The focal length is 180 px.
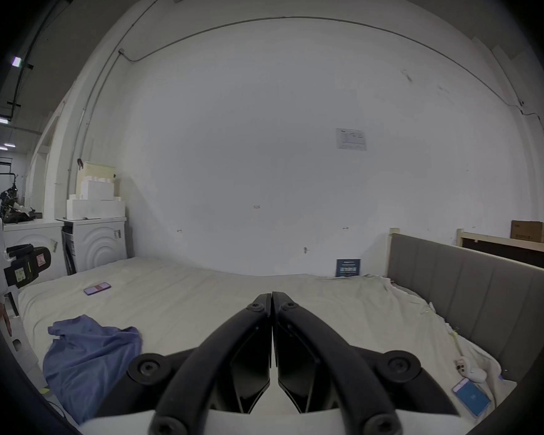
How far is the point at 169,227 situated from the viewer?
1.319 metres

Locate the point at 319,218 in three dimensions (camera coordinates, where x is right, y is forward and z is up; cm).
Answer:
(31.8, 116.6, -0.7)

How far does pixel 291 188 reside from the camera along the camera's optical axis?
1184 mm

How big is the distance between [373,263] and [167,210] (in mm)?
1674

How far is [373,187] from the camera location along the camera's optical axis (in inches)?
43.72

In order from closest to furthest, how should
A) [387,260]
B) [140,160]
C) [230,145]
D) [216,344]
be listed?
[216,344], [387,260], [230,145], [140,160]

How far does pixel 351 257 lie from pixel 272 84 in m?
1.476

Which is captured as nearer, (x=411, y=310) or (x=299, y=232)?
(x=411, y=310)

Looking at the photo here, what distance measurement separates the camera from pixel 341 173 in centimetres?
113.8

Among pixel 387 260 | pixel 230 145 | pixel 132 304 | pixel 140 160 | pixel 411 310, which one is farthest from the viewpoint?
pixel 140 160

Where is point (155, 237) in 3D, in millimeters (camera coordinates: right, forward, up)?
(-1040, 1346, -174)

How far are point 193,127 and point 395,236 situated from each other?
1730mm

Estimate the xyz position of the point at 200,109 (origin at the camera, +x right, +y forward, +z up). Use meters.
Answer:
(-0.620, 1.252, 0.929)

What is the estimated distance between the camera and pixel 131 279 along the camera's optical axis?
2.626ft

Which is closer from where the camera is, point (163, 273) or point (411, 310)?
point (411, 310)

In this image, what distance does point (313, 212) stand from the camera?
1.170 m

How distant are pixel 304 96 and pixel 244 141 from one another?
0.593 meters

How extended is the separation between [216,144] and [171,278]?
1.002 meters

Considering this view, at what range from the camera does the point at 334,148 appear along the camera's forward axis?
1.138 m

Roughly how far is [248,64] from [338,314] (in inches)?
75.62

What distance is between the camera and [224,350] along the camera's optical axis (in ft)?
0.173

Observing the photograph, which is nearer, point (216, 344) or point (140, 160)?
point (216, 344)

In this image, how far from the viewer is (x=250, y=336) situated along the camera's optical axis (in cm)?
6.7
